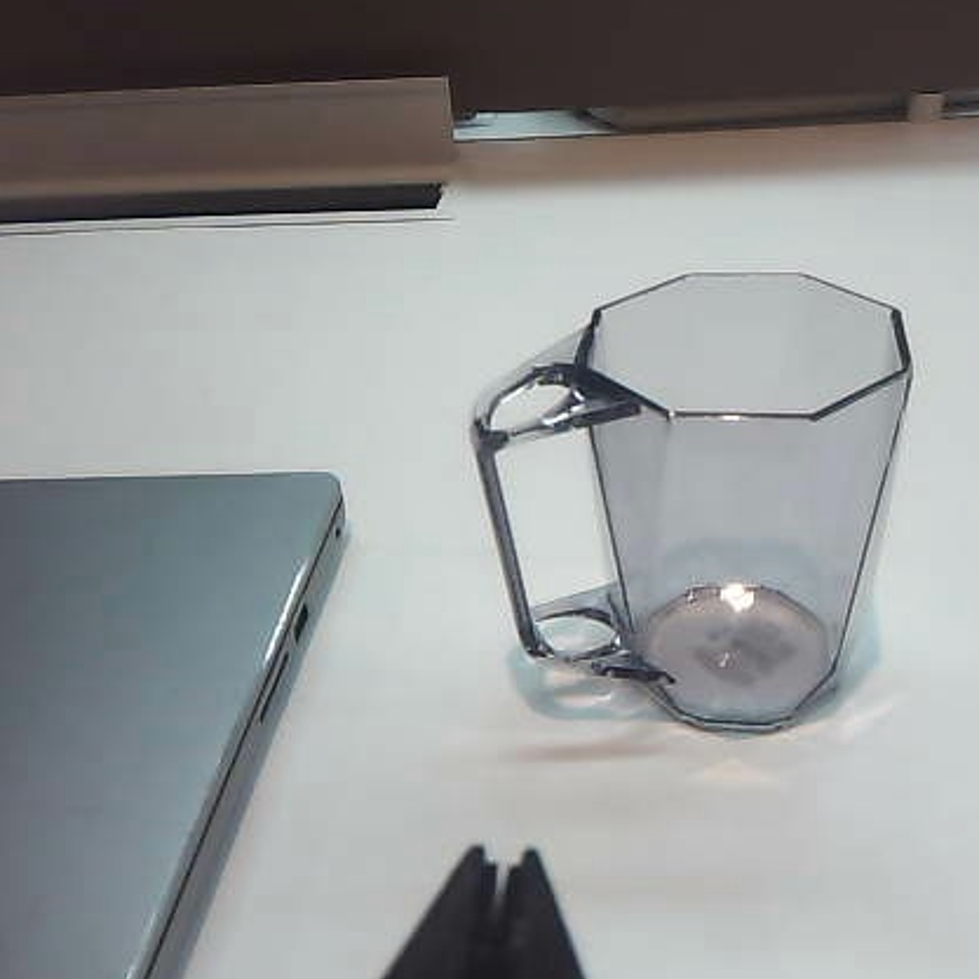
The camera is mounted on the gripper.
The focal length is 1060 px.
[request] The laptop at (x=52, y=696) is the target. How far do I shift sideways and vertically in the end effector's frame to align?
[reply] Shift 143 mm left and 119 mm down.
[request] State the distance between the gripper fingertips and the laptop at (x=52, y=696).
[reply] The gap is 239 mm.
